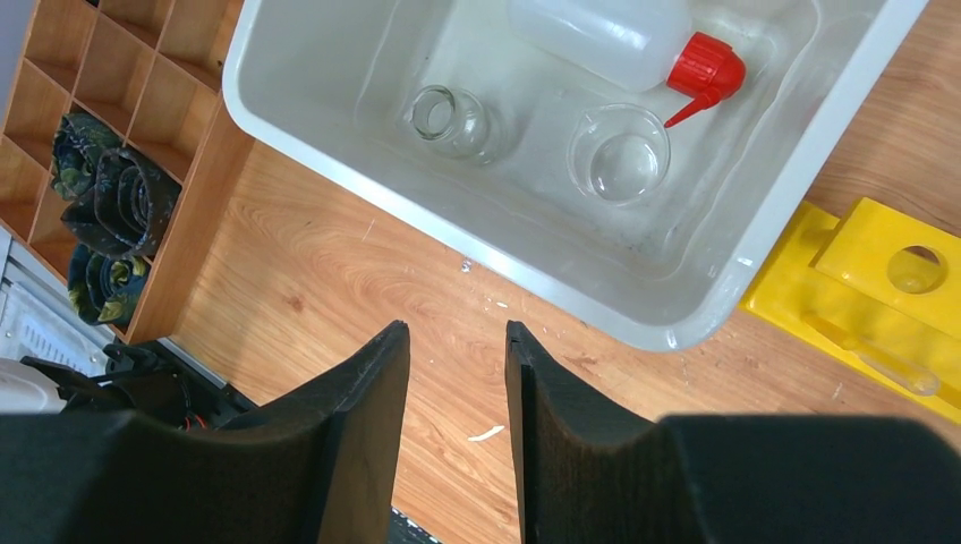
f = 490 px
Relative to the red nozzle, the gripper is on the left.
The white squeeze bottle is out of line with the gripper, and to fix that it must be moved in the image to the left.
